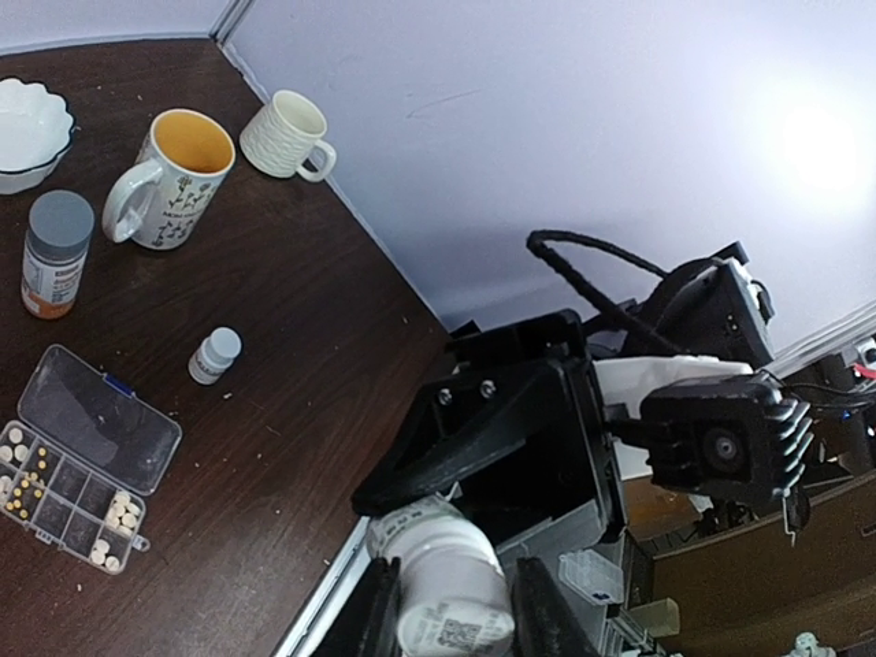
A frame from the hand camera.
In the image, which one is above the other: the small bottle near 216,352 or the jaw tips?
the small bottle near 216,352
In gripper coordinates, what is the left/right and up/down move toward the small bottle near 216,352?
left: 19.9 cm / down: 6.7 cm
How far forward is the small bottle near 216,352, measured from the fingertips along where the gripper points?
25.3 cm
